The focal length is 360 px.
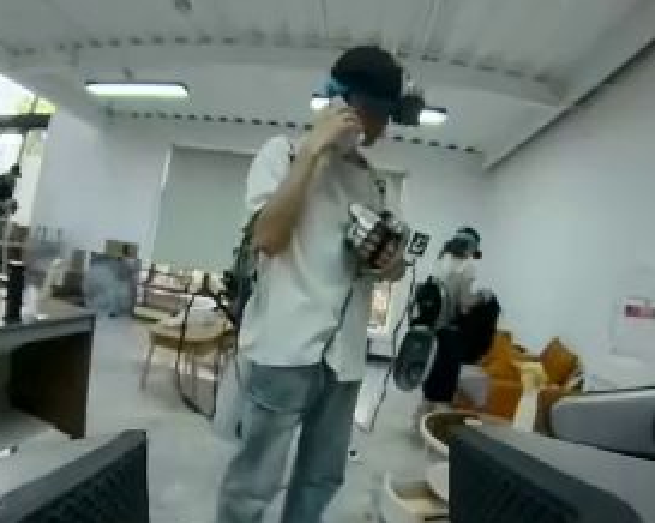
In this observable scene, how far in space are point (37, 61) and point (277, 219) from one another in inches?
152.95

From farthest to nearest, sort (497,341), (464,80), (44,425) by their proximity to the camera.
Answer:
1. (497,341)
2. (464,80)
3. (44,425)

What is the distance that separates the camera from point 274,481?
33.53 inches

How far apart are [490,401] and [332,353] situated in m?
1.698

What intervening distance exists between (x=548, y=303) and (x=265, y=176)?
9.078 feet

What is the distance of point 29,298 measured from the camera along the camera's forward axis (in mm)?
946

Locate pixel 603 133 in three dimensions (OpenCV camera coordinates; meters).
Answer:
(1.958, -0.895, 2.174)

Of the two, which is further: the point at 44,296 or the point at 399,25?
the point at 399,25

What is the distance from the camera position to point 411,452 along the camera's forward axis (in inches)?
80.48

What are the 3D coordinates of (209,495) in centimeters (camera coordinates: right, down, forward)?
(-49.0, 101.0, 135.2)

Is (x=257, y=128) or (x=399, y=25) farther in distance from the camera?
(x=257, y=128)

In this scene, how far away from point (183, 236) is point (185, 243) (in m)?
0.097

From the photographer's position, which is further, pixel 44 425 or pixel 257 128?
pixel 257 128

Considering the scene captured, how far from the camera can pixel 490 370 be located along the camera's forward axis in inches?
117.21

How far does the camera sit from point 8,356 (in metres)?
1.165

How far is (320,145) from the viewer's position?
772mm

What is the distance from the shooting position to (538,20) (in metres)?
1.901

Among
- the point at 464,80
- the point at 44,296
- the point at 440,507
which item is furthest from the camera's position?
the point at 464,80

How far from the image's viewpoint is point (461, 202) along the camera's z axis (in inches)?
171.37

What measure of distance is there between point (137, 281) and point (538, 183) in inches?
178.60

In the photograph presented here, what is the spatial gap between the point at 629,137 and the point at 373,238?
2256 mm

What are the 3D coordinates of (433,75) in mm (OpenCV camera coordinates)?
(826, -1426, 2578)

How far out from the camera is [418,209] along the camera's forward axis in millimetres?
4379
